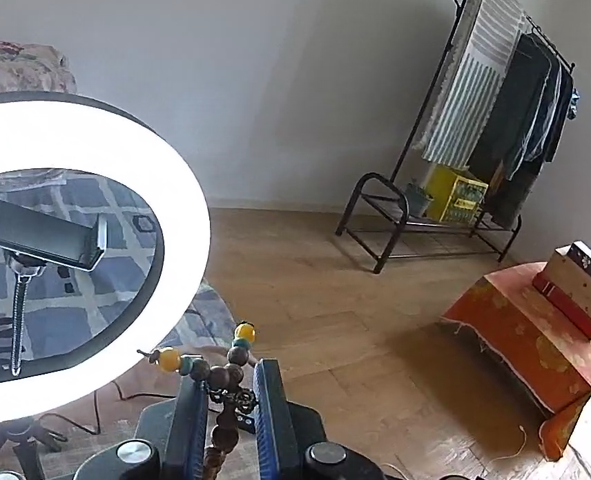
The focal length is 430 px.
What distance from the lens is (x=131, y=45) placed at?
4.318 feet

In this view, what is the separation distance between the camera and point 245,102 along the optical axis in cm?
171.3

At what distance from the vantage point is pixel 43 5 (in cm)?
105.1

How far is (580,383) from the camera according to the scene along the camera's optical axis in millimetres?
1246

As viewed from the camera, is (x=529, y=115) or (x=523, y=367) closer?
(x=523, y=367)

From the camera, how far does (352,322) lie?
1533mm

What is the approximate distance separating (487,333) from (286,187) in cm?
116.3

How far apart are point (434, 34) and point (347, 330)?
1.643 m

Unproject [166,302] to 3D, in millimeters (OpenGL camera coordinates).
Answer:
(-91, -44, -289)

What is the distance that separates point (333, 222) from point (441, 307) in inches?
28.80

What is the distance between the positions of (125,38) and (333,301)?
1.231 m

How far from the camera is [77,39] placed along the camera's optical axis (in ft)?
3.907

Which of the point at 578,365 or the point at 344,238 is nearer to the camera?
the point at 578,365

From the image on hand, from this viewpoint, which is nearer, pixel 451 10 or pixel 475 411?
pixel 475 411

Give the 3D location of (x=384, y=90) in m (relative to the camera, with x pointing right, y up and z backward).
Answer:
(0.474, 0.768, -2.073)

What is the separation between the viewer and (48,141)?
0.498 feet

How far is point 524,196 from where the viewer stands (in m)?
2.297
